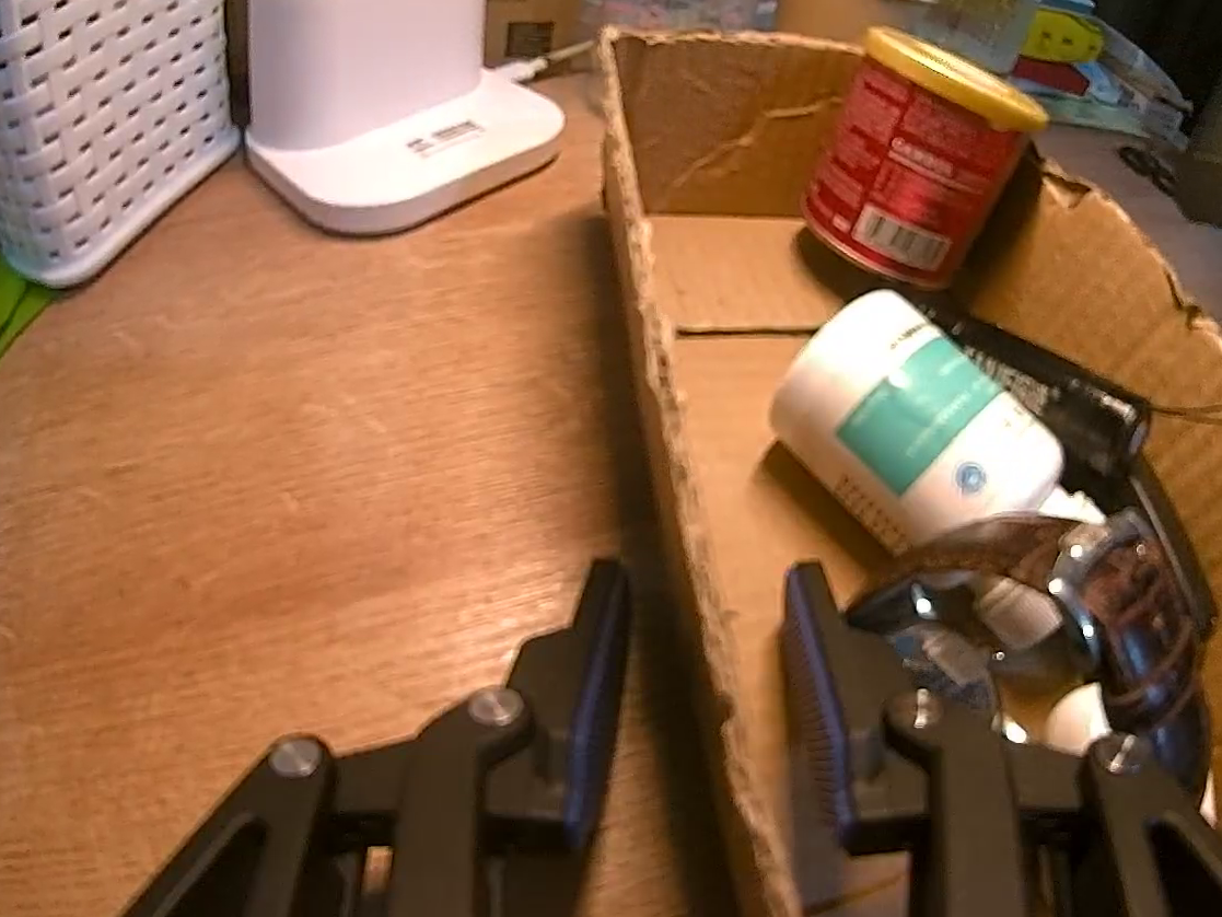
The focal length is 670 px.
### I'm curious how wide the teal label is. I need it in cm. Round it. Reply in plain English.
2 cm

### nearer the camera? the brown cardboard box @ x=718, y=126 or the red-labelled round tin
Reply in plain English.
Should be the red-labelled round tin.

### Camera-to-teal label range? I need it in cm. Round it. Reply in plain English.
The depth is 13 cm.

